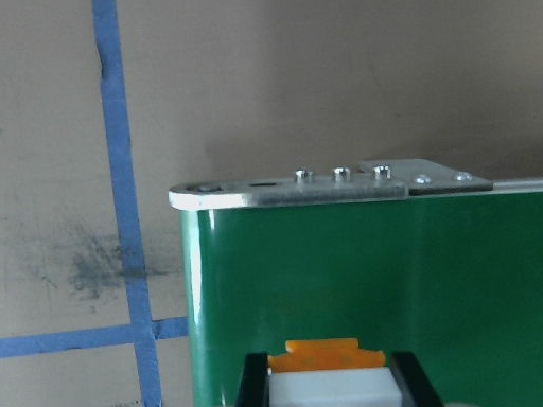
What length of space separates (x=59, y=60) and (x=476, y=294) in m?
0.20

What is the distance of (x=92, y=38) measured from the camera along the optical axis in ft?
0.72

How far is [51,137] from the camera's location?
22.5cm

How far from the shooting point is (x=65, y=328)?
244 millimetres

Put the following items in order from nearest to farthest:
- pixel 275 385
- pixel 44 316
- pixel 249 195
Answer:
pixel 275 385
pixel 249 195
pixel 44 316

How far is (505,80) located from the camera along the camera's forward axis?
0.24m

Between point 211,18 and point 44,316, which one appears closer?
point 211,18

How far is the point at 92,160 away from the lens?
0.750 ft

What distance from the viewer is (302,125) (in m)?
0.23

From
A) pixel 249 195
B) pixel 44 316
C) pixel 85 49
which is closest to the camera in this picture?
pixel 249 195

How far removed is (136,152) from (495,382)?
0.18 m

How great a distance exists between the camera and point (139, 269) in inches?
9.48

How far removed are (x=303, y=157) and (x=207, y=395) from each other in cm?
11.5

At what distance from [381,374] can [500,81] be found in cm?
16.6

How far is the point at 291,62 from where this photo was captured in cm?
22.8

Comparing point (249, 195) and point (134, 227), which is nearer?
point (249, 195)

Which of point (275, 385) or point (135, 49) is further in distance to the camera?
point (135, 49)

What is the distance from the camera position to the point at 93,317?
0.24m

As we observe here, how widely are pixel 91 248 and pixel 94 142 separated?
0.05 metres

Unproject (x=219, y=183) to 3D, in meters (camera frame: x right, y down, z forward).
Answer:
(-0.025, -0.009, 0.235)

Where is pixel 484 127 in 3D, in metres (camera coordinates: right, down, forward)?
(0.107, -0.038, 0.242)

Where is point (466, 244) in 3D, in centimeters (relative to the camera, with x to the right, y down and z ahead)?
(7.2, 1.5, 17.9)

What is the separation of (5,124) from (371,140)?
16.8cm
